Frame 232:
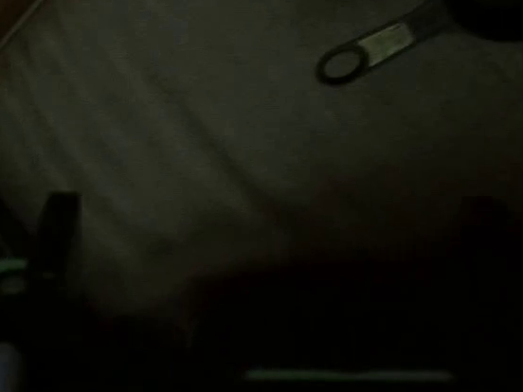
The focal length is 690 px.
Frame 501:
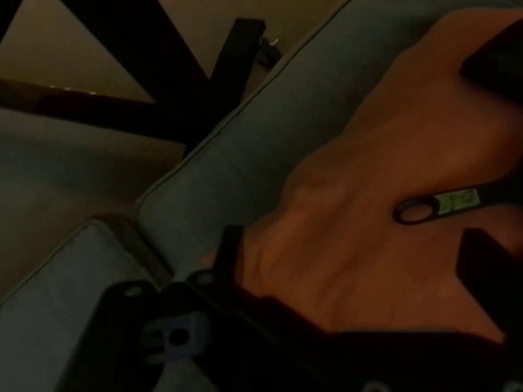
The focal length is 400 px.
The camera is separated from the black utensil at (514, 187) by 0.254 m.
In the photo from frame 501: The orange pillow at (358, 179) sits 0.321 m from the camera.
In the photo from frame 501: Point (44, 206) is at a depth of 1.096 m.
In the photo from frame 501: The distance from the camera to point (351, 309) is 0.295 m.
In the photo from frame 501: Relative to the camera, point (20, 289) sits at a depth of 0.537 m.
